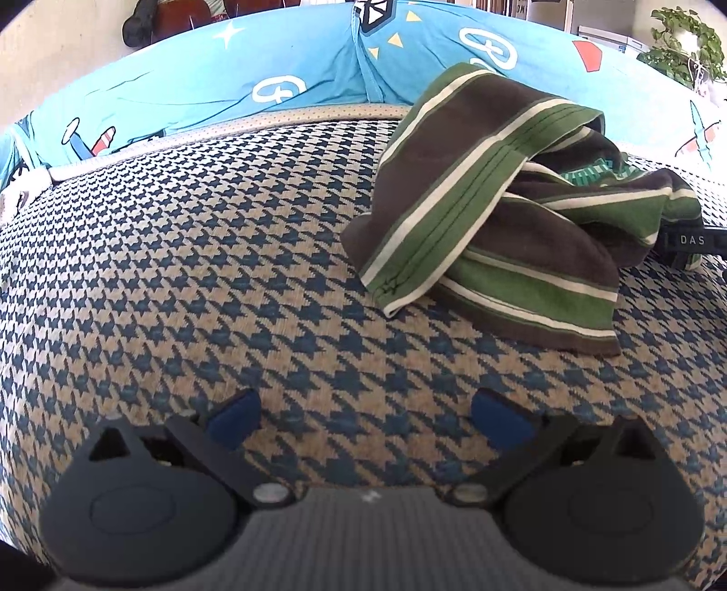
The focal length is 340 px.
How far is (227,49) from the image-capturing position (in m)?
0.319

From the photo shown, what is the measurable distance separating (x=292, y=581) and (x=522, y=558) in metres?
0.036

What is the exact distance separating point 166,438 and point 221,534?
0.044 m

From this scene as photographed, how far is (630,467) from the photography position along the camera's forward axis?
0.054 m

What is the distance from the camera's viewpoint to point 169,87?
343 mm

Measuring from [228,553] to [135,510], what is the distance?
0.072 ft

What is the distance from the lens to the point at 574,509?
0.048 metres

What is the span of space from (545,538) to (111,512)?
8.0 cm

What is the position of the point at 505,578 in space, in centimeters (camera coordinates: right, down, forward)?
(2.1, 4.0, 3.7)

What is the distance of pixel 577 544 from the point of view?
0.039m

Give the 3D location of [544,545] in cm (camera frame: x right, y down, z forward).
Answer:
(2.9, 3.9, 4.2)

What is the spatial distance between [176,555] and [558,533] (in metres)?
0.065

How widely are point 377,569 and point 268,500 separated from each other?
27 millimetres

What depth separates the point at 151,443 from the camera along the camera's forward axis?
75 mm

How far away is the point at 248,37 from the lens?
311 millimetres

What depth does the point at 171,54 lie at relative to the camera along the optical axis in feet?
1.022

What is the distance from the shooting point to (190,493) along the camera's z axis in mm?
54

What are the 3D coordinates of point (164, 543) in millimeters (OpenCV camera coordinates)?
(-35, 39, 40)
